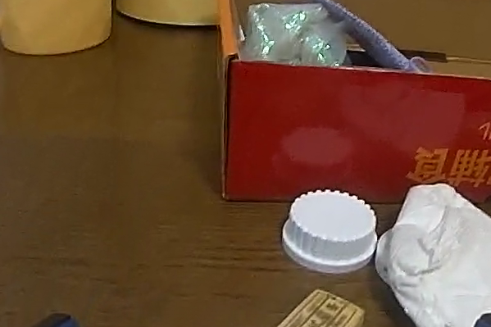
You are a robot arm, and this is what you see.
Operator: To reach the red cardboard box @ (363, 146), which way would the white cloth bag @ (484, 275) need to slide across the image, right or left?
Robot: left
Operator: What vertical direction in the picture is the white cloth bag @ (484, 275) from the red cardboard box @ (363, 146), up or down?
Robot: down
Operator: Imagine sliding the large white lid @ (330, 231) to where the white cloth bag @ (484, 275) is: how far left/right, up/down and forward/back does it go, by the camera's axes? Use millimeters.
Robot: 59 to the right; 16 down; 20 back
Operator: In this gripper camera view, is the large white lid too wide to fit between fingers that open to 20 mm? Yes or no?
Robot: Yes
